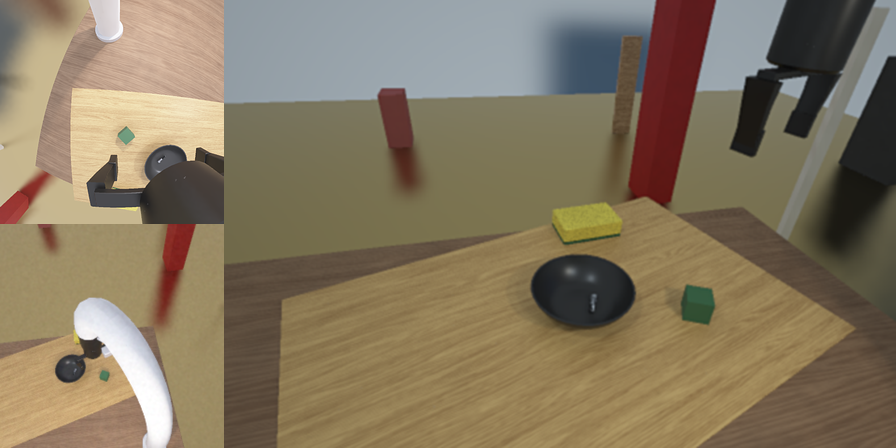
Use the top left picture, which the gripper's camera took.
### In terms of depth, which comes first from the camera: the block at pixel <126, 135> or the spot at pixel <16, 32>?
the block at pixel <126, 135>

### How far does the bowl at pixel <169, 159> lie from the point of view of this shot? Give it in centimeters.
41.0 cm

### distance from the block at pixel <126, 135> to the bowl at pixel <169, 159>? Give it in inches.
7.3 in

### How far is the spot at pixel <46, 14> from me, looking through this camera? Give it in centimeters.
117.3 cm

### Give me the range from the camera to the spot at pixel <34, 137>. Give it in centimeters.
129.6 cm

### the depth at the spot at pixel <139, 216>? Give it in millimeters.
1302 mm

